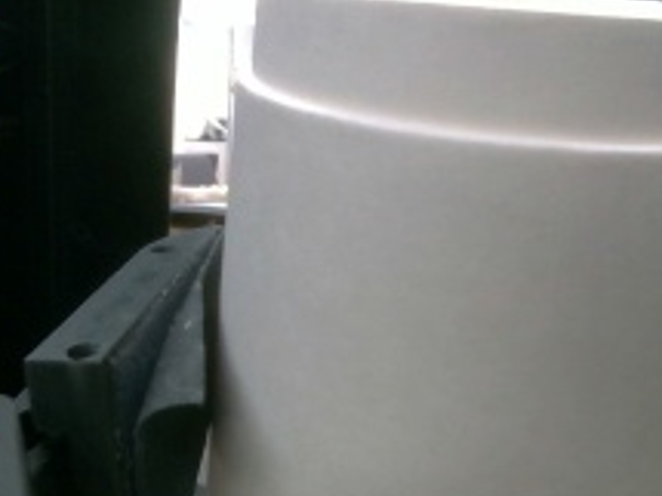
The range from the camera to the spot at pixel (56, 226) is one hundred forty-four centimetres.
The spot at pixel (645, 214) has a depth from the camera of five centimetres.
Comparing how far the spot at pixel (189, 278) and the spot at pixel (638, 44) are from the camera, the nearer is the spot at pixel (638, 44).
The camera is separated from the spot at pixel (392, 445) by six centimetres.
